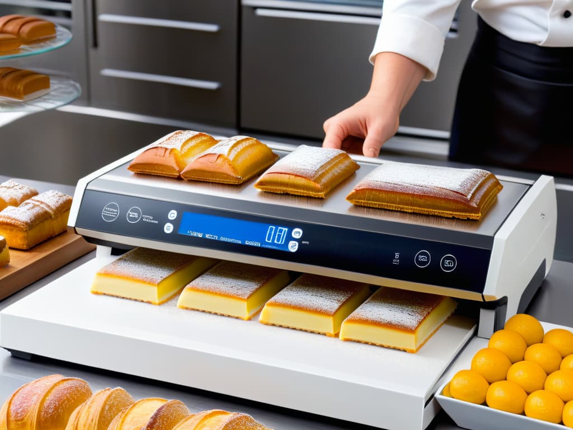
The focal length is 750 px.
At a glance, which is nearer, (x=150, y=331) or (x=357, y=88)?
(x=150, y=331)

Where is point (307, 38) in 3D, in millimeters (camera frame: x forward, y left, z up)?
(3168, -88, 744)

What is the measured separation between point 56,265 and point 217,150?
0.36 meters

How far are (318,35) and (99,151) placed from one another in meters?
1.24

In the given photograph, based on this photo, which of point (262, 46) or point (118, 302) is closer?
point (118, 302)

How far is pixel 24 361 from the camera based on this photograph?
0.92 m

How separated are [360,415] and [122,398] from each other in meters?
0.25

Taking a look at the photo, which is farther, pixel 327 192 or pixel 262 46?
pixel 262 46

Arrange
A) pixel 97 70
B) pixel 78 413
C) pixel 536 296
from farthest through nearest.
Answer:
pixel 97 70 > pixel 536 296 > pixel 78 413

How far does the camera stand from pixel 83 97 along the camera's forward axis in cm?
367

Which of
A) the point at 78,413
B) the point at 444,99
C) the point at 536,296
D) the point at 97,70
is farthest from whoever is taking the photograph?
the point at 97,70

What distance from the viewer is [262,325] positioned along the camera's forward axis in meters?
0.89

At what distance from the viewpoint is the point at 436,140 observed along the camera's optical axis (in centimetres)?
311

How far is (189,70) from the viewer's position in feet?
11.2

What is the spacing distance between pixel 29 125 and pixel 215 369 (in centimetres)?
327

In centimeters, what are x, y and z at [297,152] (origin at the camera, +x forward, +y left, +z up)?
(102, -1, 9)

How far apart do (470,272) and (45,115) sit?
331cm

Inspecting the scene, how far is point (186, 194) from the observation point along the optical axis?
37.7 inches

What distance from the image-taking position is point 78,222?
99 centimetres

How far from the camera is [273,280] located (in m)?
0.96

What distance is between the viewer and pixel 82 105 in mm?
3680

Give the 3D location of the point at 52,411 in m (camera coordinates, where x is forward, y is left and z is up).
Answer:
(0.67, 0.21, -0.17)

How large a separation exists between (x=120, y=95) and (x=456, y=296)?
2998 mm
